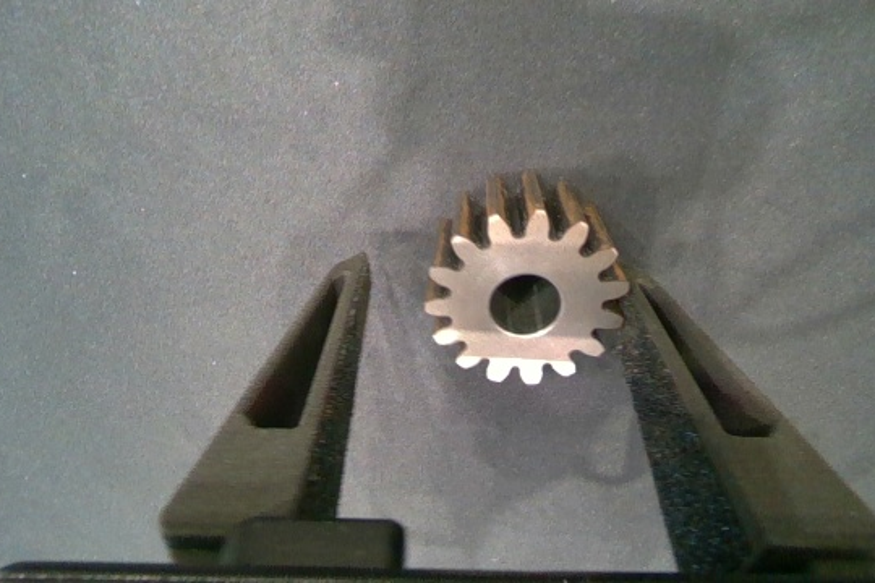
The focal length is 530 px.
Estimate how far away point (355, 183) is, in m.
0.12
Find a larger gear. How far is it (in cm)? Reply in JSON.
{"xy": [493, 298], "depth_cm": 11.9}
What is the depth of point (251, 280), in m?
0.14
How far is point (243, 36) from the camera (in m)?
0.11
